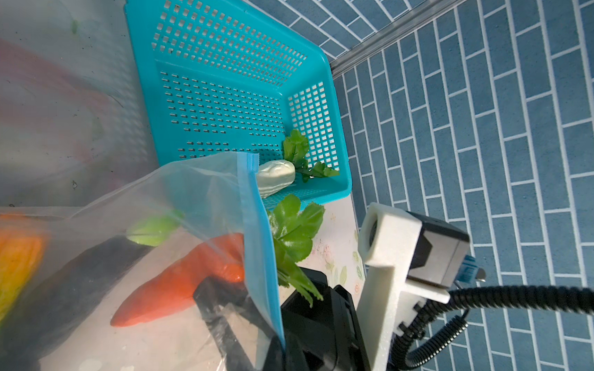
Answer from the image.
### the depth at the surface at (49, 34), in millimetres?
roughly 243 millimetres

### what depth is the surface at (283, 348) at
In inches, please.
roughly 3.1 inches

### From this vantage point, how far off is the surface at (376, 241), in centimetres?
roughly 11.8 centimetres

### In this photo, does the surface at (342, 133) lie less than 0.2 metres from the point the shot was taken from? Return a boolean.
false

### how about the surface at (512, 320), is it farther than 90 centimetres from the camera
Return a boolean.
false

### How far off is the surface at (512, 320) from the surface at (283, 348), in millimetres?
roughly 731 millimetres

